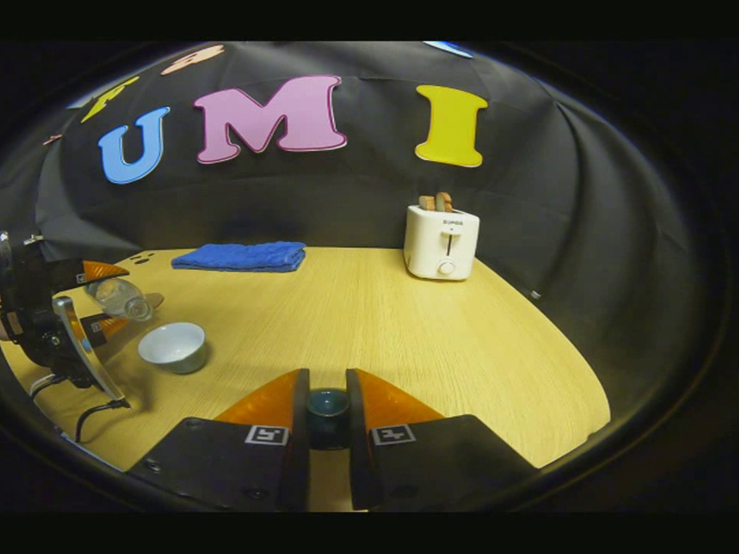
Operator: What's the straight distance from the spot at pixel (212, 391) over to the spot at (326, 406) in cm?
Robot: 18.5 cm
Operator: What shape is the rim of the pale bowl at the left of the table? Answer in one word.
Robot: Round
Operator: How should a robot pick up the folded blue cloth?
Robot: Pinch an edge and lift gently.
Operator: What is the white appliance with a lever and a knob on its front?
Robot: It is a toaster.
